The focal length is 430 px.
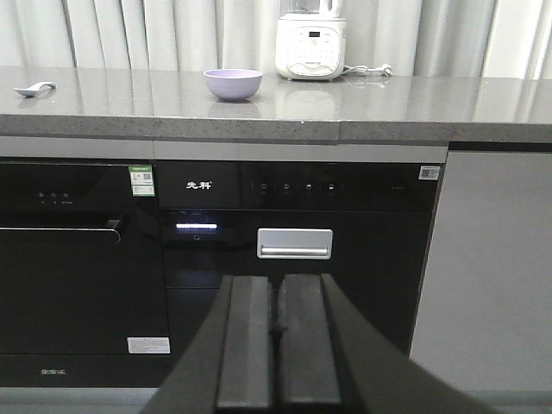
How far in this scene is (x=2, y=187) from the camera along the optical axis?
874 mm

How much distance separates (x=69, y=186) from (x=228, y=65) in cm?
71.6

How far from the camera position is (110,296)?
0.99 metres

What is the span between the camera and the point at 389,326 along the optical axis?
104.3 centimetres

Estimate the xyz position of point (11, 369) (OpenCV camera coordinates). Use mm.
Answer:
(-653, 434, 1060)

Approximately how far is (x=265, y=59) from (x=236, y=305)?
1.39 m

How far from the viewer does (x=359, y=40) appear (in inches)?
54.73

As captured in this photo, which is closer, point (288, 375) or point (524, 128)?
point (288, 375)

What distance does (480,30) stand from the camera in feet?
4.51

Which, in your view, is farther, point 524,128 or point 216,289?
point 216,289

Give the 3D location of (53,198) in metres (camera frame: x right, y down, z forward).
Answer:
(-0.461, 0.011, 0.888)

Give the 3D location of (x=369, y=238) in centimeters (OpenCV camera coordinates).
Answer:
(20.6, 9.9, 94.6)

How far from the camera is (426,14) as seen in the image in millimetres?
1369

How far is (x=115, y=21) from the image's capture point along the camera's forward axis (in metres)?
1.35

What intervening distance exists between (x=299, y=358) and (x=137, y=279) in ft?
3.15

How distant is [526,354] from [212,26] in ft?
4.20

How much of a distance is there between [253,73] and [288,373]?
994 millimetres

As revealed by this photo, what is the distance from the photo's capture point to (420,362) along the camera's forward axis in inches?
42.61

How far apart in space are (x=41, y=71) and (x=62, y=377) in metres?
0.89

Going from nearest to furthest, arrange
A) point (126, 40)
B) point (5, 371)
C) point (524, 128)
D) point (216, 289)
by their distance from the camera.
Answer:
1. point (524, 128)
2. point (216, 289)
3. point (5, 371)
4. point (126, 40)

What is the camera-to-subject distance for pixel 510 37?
4.471 ft

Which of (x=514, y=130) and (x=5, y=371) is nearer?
(x=514, y=130)

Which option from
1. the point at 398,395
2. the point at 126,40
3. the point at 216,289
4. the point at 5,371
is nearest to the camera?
the point at 398,395
